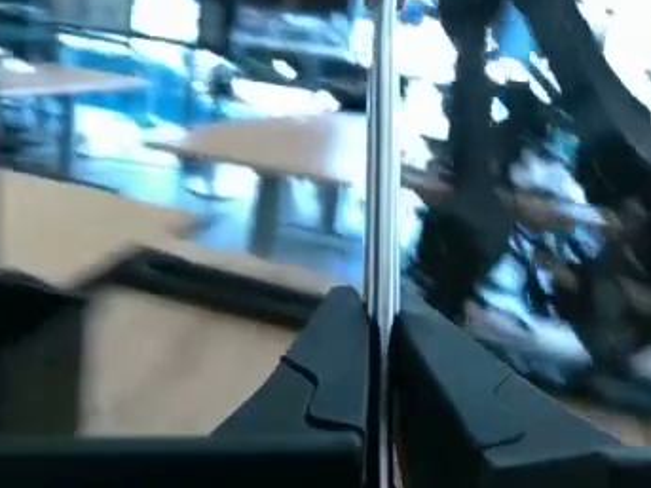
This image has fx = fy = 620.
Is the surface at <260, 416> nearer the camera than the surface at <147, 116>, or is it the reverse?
The surface at <260, 416> is in front.
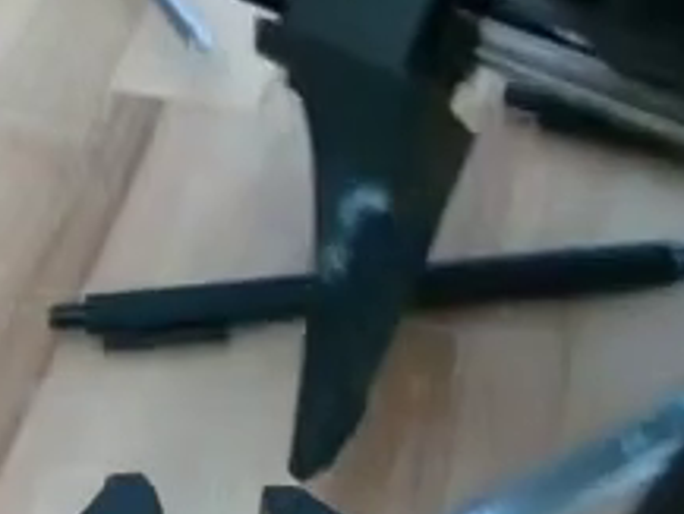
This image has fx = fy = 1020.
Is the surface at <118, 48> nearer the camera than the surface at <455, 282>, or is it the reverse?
The surface at <455, 282> is in front.
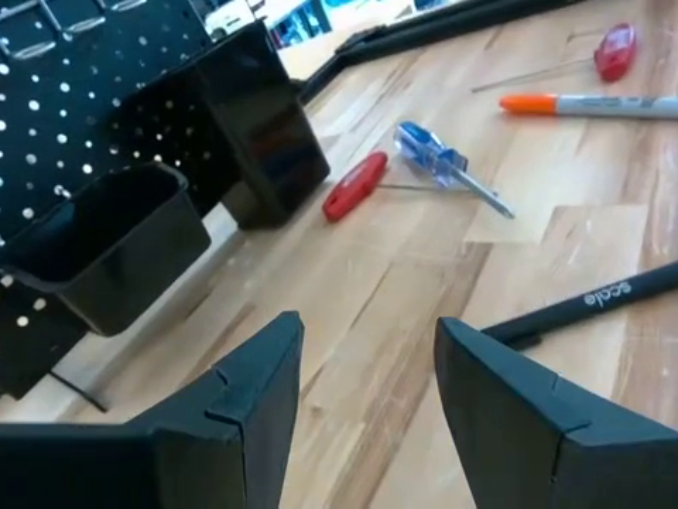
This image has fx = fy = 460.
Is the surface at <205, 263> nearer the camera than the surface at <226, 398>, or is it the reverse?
The surface at <226, 398> is in front.
